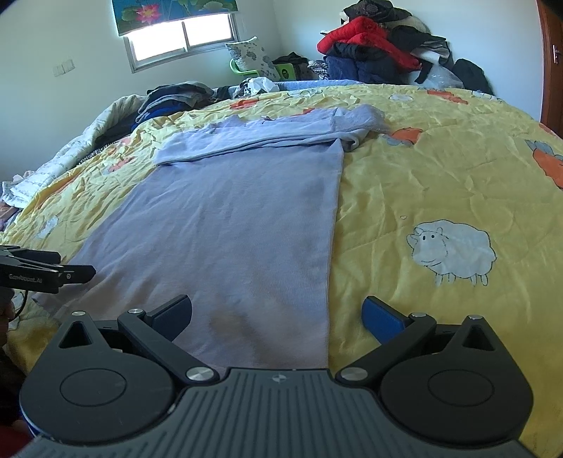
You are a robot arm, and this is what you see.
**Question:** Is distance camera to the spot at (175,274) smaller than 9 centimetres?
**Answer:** No.

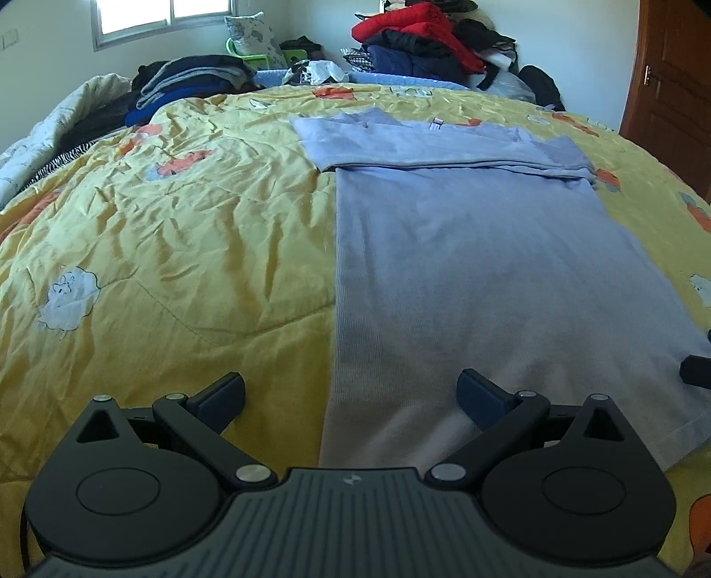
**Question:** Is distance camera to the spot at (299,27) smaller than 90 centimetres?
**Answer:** No.

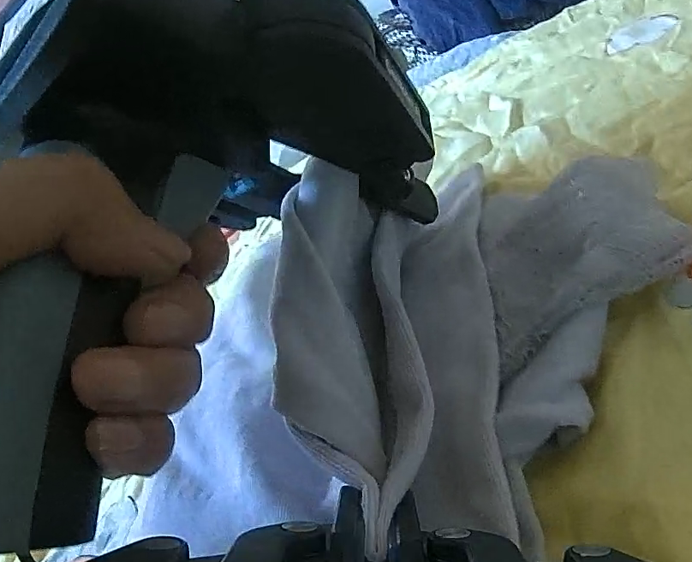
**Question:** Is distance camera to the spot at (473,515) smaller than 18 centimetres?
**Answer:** Yes.

